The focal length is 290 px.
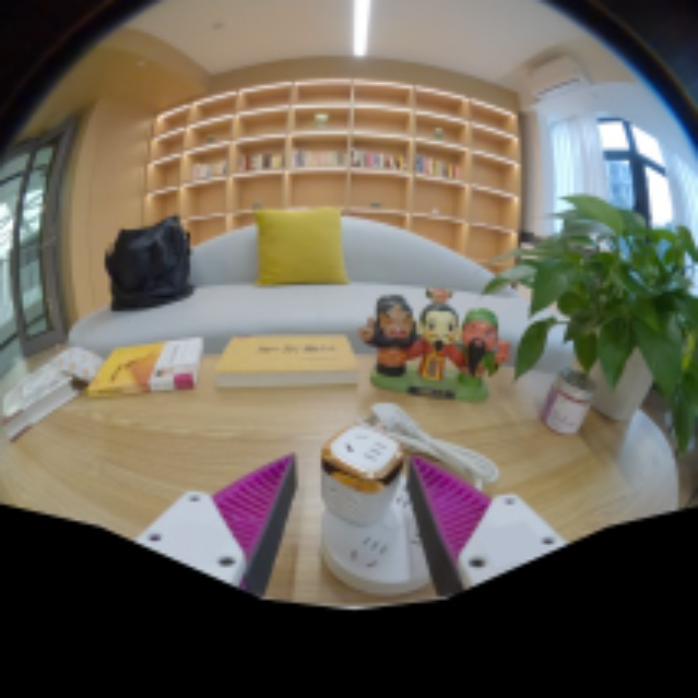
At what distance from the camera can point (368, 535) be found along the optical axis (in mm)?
164

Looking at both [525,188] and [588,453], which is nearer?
[588,453]

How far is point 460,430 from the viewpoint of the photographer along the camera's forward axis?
0.32 m

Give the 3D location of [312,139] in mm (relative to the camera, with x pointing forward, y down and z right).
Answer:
(2118, -1947, -345)

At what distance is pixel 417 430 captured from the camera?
10.89 inches

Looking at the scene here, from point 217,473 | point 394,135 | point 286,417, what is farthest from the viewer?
point 394,135

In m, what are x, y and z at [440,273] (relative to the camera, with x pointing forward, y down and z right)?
(1.290, -0.361, 0.437)

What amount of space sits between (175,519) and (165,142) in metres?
3.48

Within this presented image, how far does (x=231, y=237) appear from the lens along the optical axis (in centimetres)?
123.4

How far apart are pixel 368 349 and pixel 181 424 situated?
592 millimetres

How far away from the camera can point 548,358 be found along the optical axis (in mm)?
631

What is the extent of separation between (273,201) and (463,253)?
1900 mm

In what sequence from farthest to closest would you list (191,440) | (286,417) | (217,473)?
(286,417) → (191,440) → (217,473)

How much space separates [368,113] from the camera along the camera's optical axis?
1.98 metres

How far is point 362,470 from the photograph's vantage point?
5.85 inches

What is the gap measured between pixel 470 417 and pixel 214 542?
33.5 centimetres

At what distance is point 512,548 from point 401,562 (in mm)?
111

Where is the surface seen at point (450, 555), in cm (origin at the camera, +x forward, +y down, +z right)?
(6.9, 6.6, 3.2)

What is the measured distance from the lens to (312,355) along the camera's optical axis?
428 millimetres

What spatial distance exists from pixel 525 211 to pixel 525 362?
295.4 cm

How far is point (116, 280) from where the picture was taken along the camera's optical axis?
2.570 ft

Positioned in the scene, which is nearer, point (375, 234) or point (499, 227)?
point (375, 234)

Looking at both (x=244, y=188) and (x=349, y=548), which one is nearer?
(x=349, y=548)
